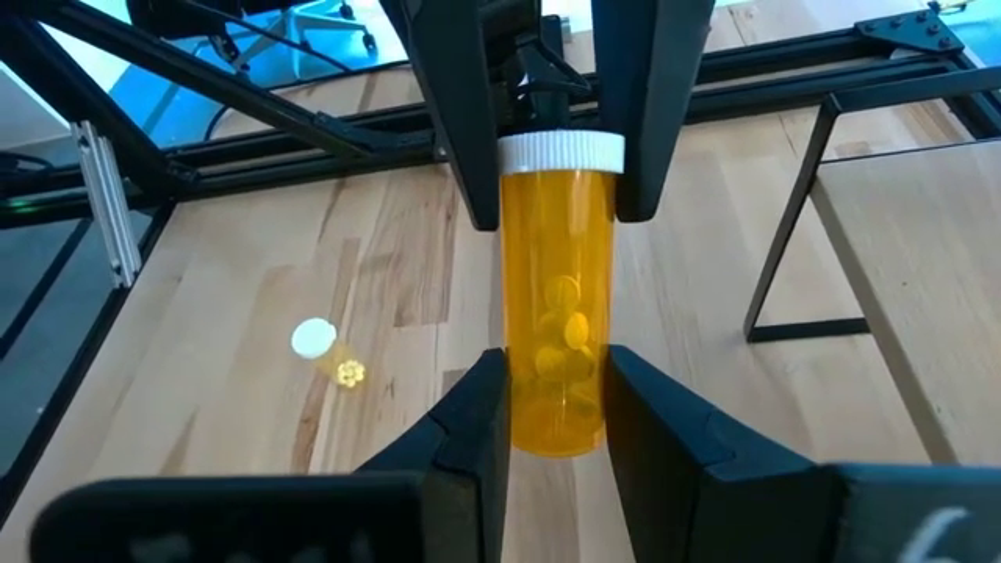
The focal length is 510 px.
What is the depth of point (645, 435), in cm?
7.5
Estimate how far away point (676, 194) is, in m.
0.41
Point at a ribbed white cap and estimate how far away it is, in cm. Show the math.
Position in the image: (568, 149)
Edges: (499, 152), (623, 151)
Size in pixels = √((623 - 499)² + (152 - 151)²) = 124 px
Real size ≈ 2.3 cm
Depth = focal length · real size / size in pixels = 510 · 2.3 / 124 = 9.5 cm
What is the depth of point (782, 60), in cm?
45.4
